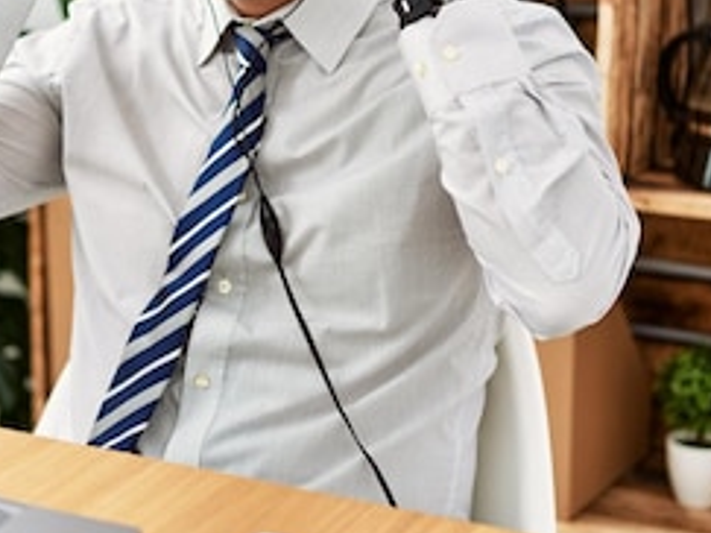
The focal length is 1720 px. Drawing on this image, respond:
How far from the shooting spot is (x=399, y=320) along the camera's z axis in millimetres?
1627

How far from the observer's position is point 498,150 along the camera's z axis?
4.76 feet

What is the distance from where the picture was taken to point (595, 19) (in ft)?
8.13

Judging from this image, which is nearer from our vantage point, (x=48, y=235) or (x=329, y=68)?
(x=329, y=68)

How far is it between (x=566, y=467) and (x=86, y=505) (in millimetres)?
1167

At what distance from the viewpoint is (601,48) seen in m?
2.23

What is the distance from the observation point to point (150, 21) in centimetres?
177

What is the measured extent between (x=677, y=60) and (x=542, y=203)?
37.4 inches

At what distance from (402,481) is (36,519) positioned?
50 cm

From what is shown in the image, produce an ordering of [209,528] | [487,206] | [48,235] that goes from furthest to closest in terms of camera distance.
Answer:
[48,235]
[487,206]
[209,528]

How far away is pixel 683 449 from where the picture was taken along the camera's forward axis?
7.83 feet

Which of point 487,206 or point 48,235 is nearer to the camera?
point 487,206

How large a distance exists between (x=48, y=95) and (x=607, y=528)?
0.98m

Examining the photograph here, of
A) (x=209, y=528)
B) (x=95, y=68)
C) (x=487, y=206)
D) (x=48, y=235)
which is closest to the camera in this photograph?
(x=209, y=528)

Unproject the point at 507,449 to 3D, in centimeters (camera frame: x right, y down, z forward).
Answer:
(14, 17, 163)

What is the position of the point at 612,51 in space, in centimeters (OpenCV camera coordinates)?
(32, -27, 222)

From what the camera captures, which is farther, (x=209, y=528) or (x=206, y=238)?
(x=206, y=238)

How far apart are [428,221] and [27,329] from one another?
133 cm

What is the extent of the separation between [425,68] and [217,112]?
0.31 meters

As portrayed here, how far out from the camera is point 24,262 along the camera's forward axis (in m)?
2.74

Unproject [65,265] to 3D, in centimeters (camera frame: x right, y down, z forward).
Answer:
(-43, 0, 255)

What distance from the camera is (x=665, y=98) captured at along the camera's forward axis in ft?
7.57

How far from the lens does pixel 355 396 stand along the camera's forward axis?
63.9 inches
